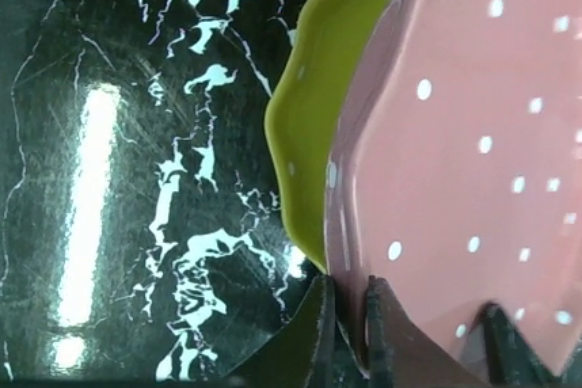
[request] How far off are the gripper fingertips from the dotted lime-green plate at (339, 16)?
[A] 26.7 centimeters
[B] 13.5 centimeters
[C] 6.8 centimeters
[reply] B
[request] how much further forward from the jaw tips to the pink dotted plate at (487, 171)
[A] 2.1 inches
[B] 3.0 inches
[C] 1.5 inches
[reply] C
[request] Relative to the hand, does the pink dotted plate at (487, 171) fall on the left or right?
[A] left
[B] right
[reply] B
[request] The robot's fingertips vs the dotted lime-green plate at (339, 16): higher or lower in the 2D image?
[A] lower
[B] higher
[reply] A
